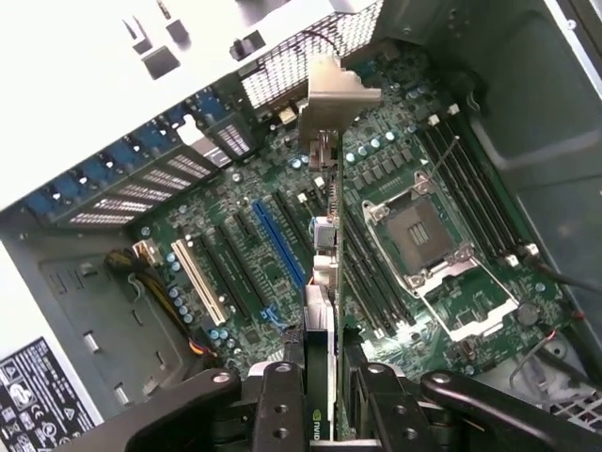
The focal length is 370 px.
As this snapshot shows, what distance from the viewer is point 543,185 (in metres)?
0.293

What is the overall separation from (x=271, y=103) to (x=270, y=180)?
7.0 cm

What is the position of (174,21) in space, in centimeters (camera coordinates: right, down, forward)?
(-11.7, -19.5, 34.1)

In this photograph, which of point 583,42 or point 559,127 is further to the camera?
point 559,127

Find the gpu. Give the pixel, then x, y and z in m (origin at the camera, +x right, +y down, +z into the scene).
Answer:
(324,273), at (0.010, 0.018, 0.153)

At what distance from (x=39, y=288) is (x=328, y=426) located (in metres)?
0.187

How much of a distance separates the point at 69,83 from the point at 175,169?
188 millimetres

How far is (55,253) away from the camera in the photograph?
24.2cm

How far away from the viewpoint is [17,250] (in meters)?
0.213

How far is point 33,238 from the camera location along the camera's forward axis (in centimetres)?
23.0

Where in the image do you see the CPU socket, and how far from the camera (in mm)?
[418, 235], 342 mm

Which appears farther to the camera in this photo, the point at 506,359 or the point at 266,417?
the point at 506,359

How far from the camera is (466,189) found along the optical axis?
1.108ft

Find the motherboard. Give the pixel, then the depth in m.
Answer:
(235, 217), 0.339 m

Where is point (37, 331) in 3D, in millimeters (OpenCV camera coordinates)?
(-147, 57, 205)

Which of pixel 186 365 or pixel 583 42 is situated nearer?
pixel 583 42

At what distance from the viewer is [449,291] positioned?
341mm

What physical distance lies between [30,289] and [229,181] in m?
0.183

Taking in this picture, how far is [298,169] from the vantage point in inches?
13.55

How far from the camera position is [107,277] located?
0.938 ft
